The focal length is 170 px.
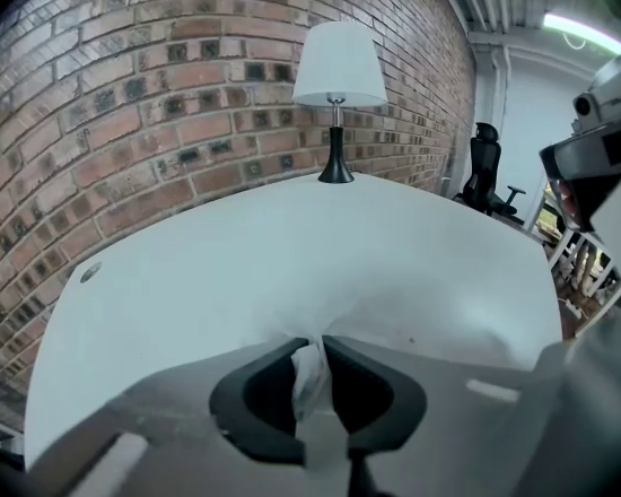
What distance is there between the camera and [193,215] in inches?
12.14

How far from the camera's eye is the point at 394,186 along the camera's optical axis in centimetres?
38.4

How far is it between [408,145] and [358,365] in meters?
1.063

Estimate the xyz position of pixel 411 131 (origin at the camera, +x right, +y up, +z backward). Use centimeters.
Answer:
(54.6, 63.2, -73.9)

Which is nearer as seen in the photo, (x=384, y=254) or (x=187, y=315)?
(x=187, y=315)

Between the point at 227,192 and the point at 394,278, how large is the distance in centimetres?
40.6

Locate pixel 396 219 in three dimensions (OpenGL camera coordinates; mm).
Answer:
(136, 45, -250)

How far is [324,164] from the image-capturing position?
20.66 inches

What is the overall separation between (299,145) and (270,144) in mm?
91

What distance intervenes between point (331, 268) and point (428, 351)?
0.364 ft

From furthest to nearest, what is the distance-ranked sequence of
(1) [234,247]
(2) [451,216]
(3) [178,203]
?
(3) [178,203]
(2) [451,216]
(1) [234,247]

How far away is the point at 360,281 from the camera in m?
0.150

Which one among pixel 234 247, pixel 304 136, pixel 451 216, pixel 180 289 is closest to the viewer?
pixel 180 289

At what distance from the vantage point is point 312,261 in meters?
0.174

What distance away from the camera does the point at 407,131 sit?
71.6 cm

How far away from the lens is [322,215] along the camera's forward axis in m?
0.269

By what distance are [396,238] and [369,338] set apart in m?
0.139

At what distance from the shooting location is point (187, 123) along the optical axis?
260 millimetres

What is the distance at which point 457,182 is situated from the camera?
196.0cm

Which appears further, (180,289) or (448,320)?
(180,289)

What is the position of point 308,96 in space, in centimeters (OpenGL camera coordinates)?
(-0.2, 31.5, -28.4)

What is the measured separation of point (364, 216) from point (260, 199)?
0.707ft
